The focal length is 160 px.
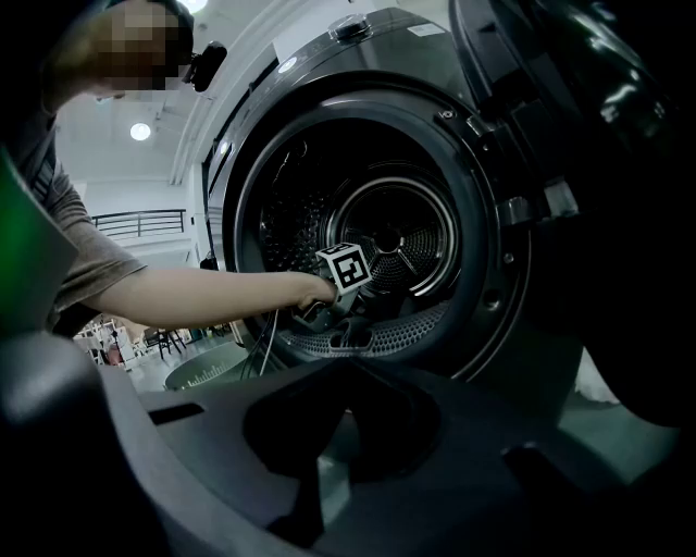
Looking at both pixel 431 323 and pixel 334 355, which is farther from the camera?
pixel 334 355

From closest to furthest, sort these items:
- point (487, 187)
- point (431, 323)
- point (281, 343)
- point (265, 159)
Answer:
point (487, 187) → point (431, 323) → point (265, 159) → point (281, 343)

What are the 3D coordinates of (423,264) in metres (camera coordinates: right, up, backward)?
(0.278, 0.041, -0.571)

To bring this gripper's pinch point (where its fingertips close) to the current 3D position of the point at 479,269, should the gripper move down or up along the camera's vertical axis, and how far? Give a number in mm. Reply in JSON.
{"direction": "up", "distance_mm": 59}

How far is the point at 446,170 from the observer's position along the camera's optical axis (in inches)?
4.68

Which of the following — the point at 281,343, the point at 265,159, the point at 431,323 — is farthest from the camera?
the point at 281,343

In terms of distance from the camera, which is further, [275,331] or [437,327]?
[275,331]

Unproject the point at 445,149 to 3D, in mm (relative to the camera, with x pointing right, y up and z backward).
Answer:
(88, 114, -114)

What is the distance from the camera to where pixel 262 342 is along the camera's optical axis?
307 mm

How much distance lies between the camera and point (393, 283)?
2.110ft

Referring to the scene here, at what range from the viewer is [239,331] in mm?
350

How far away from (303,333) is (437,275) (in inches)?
19.04

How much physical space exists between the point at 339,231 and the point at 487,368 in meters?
0.667

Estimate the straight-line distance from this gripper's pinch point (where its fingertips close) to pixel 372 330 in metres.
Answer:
0.132

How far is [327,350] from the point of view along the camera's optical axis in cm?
24.9

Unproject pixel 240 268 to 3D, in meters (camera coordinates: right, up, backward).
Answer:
(-0.221, 0.016, -0.304)

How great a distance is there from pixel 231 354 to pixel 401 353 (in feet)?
2.202

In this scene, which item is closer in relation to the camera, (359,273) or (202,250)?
(359,273)

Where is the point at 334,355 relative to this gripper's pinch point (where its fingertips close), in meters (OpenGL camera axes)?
(-0.014, -0.068, -0.129)

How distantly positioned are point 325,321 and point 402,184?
54.1 centimetres

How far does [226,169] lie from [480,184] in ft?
1.332

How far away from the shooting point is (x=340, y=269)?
263mm

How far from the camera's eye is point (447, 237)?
50.5 centimetres

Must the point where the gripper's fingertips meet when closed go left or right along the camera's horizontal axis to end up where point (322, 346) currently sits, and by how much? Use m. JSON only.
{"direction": "left", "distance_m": 0.035}

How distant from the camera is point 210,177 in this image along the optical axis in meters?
0.320

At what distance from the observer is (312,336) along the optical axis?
27.9 centimetres

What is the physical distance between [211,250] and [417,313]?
14.418ft
